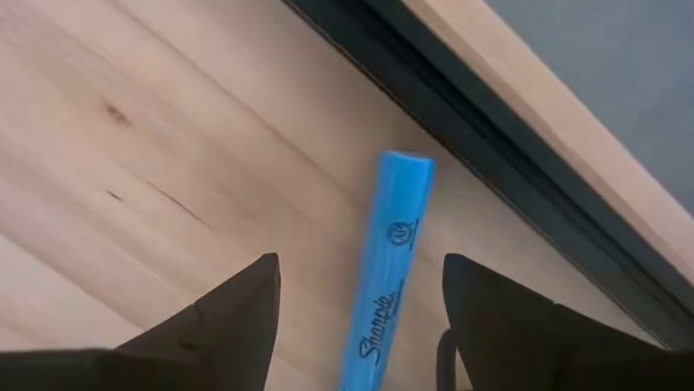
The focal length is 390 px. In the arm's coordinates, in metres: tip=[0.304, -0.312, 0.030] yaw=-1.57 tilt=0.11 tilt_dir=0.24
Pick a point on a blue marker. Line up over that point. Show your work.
Blue marker: at (407, 171)
Going straight down, the gripper lands at: (358, 228)
Error right in the picture: about 0.015 m
Error up in the picture: about 0.025 m
Picture right, in the arm's axes = (cos(yaw), sin(yaw)) = (cos(-1.57), sin(-1.57)) = (0.001, -1.000)
Picture up, in the arm's axes = (-sin(yaw), cos(yaw)) = (1.000, 0.001)
Move = error right * picture right + error up * picture up = 0.015 * (0.001, -1.000) + 0.025 * (1.000, 0.001) = (0.025, -0.015) m
Goal = tip + move = (0.304, -0.312) + (0.025, -0.015) = (0.329, -0.327) m
Length of the move = sqrt(0.025^2 + (-0.015)^2) = 0.029 m
Already lined up (within 0.02 m)? 0.029 >= 0.02, so no
